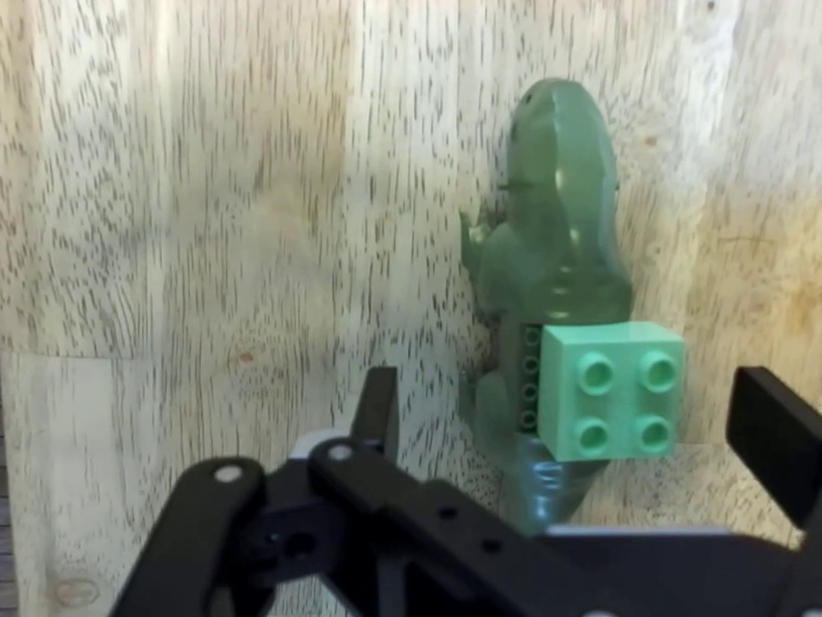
The estimated distance from the dark green toy dinosaur at x=565, y=222 to the light green toy brick at x=617, y=393 is 5 centimeters.
The width of the light green toy brick is 4 centimeters.
